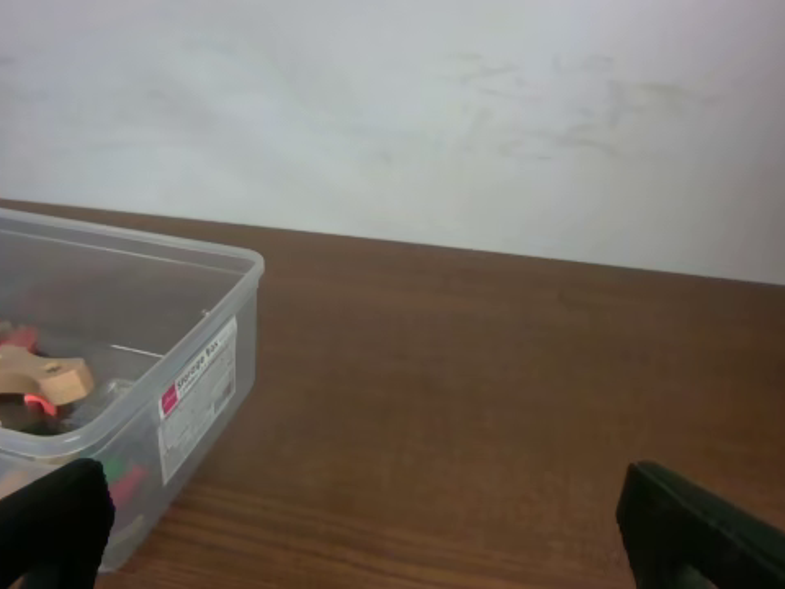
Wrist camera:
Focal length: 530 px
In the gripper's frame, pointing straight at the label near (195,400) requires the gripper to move down.
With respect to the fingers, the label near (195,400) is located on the left.
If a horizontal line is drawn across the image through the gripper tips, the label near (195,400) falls above it.
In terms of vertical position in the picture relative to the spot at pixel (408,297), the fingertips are further down.
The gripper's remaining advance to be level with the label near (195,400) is 16.5 centimeters.
